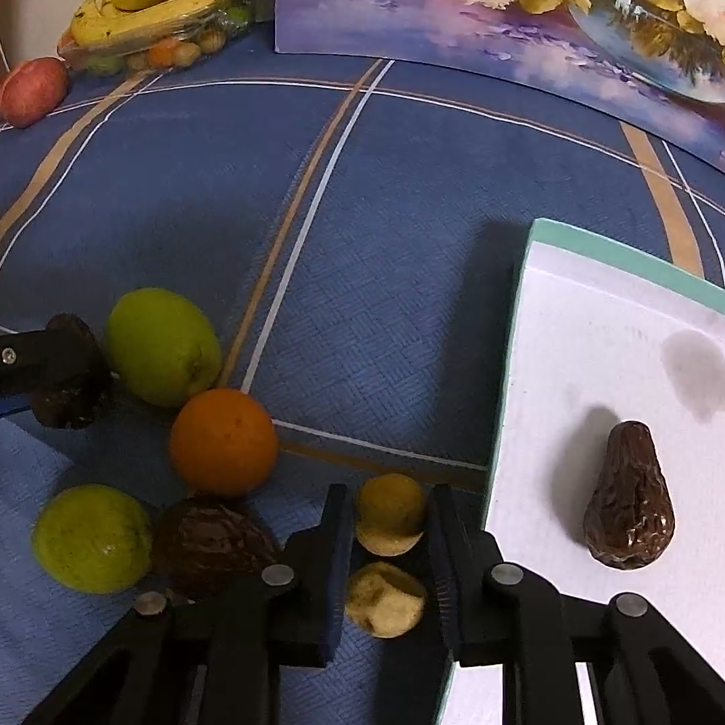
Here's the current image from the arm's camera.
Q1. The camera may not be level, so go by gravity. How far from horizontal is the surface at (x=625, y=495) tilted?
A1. 49 deg

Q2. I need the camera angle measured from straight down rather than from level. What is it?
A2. 24 deg

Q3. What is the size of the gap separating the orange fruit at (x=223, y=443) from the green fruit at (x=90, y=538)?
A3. 0.018 meters

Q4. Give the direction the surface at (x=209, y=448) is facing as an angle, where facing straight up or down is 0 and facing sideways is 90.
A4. 14 deg

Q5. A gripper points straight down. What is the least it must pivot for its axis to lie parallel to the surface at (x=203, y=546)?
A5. 81 deg

